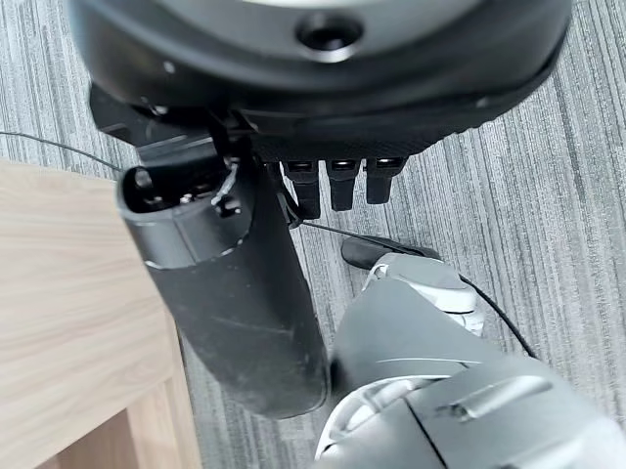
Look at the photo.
distance from camera to pixel column 248, row 318? 7.9 cm or so.
So how far is pixel column 248, row 318 from pixel column 182, row 446? About 69.2 cm, straight-line.
please estimate depth for pixel column 376, row 366 About 12.8 cm from the camera.
